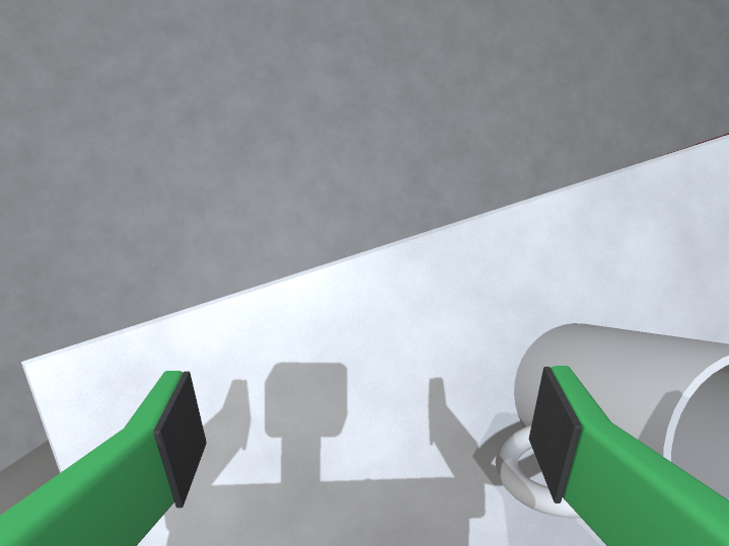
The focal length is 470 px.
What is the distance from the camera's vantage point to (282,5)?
112.8cm

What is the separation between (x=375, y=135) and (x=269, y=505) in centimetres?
102.8

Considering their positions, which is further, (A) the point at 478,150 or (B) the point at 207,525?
(A) the point at 478,150

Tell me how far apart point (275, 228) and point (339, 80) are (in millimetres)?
391

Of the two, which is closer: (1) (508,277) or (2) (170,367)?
(2) (170,367)

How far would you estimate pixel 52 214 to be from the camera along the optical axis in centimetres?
103.9

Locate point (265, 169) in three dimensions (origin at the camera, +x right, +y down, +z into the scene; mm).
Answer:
(-233, -243, 1115)

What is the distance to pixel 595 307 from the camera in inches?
10.70

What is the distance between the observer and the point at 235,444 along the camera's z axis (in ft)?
0.78

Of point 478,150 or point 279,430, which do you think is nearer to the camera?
point 279,430

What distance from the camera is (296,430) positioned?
0.798 ft

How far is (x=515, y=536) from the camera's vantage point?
0.26 meters

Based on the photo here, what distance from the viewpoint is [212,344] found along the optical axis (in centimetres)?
23.8

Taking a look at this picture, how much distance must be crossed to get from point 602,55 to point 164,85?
3.654ft

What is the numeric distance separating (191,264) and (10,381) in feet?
1.47

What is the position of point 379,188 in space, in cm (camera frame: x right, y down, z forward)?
(3.7, -20.5, 115.8)

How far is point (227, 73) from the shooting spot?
1.10 m

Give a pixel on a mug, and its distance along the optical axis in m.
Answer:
[633,400], 0.178 m
